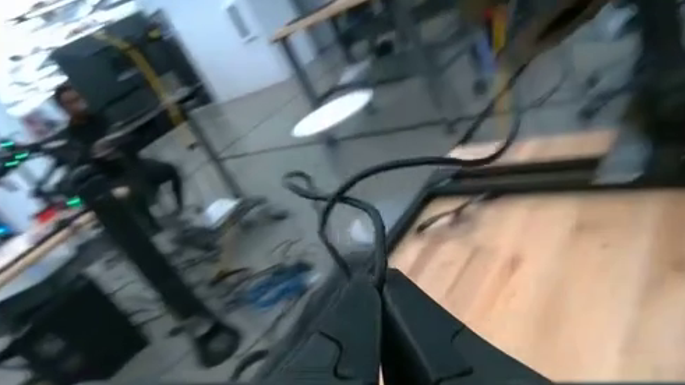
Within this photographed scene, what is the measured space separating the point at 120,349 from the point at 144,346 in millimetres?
122

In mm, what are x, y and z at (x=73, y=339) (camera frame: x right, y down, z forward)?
(-1364, 744, 2197)

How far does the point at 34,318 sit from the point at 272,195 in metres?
1.694

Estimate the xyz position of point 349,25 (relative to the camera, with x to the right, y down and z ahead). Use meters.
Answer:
(0.051, -1.293, 3.590)

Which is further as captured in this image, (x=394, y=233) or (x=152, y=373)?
(x=152, y=373)

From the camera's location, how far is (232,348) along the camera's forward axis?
2.009 metres

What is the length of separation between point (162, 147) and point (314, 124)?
1.262m

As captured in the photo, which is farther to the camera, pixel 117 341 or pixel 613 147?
pixel 117 341

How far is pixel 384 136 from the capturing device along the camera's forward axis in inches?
132.26

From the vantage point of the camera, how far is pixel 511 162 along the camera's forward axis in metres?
0.787

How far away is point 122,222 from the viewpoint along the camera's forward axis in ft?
5.812

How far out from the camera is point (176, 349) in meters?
2.263

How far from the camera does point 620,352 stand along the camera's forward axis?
1.425 ft

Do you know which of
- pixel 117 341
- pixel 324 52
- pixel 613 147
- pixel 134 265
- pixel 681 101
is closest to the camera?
pixel 681 101

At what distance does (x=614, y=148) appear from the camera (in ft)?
2.187

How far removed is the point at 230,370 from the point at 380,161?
164.6 cm

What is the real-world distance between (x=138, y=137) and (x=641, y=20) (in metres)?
2.581

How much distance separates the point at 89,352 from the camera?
7.393 feet

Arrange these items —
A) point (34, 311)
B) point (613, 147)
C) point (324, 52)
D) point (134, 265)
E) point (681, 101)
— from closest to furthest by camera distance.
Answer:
1. point (681, 101)
2. point (613, 147)
3. point (134, 265)
4. point (34, 311)
5. point (324, 52)

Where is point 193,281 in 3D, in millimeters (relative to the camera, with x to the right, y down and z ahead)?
(-921, 546, 2732)

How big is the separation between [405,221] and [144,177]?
8.038 feet

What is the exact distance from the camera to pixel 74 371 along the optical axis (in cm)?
221.0

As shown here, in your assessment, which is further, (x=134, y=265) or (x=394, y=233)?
(x=134, y=265)
